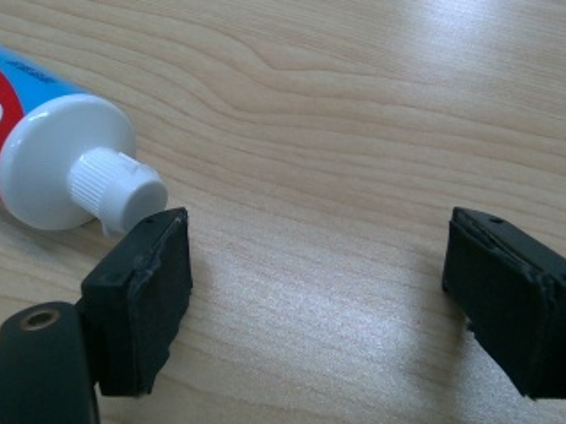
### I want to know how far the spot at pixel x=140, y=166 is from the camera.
~3.8 inches.

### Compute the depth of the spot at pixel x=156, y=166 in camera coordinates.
~5.1 inches.

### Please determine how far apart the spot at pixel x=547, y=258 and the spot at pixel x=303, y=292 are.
~2.3 inches.

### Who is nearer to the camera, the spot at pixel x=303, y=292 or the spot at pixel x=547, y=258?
The spot at pixel x=547, y=258.

